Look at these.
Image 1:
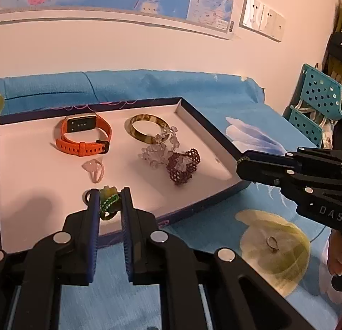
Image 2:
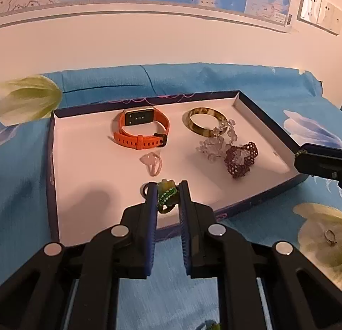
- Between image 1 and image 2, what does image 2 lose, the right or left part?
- Right.
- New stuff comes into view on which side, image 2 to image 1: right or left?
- Right.
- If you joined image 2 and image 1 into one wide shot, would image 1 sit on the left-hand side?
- No.
